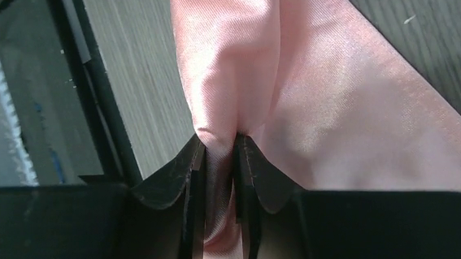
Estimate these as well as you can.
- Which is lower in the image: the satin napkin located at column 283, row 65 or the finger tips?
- The finger tips
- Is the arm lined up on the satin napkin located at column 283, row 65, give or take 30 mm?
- No
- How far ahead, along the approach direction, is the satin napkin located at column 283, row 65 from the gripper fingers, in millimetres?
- Around 18 mm
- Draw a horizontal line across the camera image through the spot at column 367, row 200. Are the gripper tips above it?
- Yes
